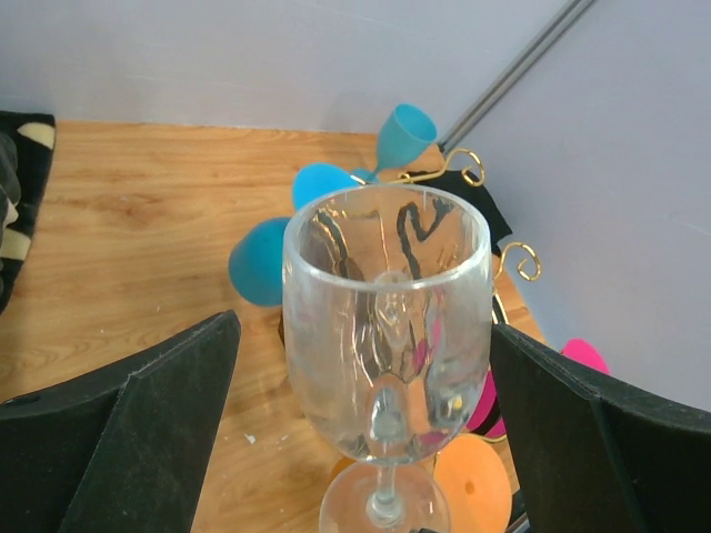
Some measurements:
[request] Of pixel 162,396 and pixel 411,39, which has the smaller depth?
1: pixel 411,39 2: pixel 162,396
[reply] 2
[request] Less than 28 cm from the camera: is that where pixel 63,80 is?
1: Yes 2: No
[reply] 2
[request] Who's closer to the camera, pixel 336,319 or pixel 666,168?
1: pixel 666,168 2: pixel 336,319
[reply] 2
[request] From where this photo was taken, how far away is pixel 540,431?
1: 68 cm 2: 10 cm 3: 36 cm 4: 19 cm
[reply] 2
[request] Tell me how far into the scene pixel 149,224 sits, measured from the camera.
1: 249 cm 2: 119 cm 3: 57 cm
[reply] 3
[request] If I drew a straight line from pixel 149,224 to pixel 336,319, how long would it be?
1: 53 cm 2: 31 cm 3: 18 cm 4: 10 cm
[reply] 1
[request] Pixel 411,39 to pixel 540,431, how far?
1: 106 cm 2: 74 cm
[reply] 2
